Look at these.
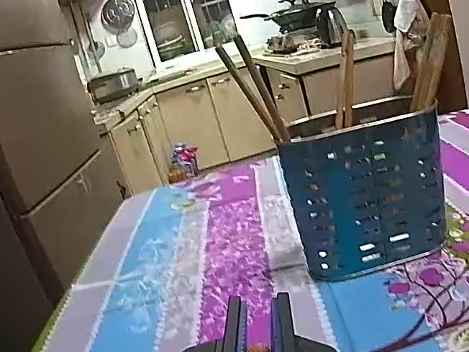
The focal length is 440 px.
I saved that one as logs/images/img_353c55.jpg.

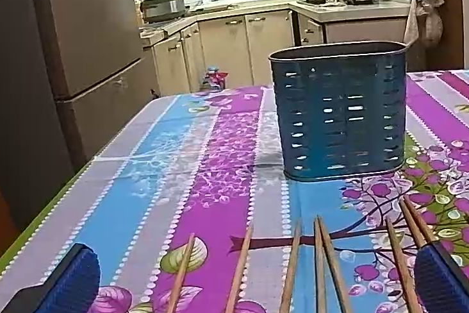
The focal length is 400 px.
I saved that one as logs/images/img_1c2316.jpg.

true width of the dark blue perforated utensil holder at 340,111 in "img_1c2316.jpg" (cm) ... 14.4
